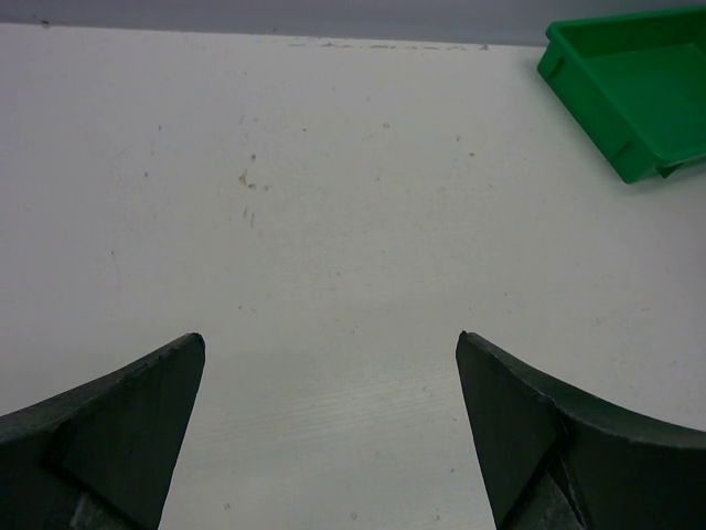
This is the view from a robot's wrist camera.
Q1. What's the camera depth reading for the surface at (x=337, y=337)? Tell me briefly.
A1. 38.2 cm.

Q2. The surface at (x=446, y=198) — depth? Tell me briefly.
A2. 47.7 cm, roughly.

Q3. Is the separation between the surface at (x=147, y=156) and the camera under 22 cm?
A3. No.

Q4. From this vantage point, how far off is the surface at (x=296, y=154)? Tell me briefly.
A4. 46.9 cm, roughly.

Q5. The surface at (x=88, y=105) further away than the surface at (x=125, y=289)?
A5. Yes.

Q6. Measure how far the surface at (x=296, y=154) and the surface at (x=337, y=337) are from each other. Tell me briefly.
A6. Roughly 21.1 cm.

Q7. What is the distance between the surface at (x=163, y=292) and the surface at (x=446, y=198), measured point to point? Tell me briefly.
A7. Best guess: 30.3 cm.

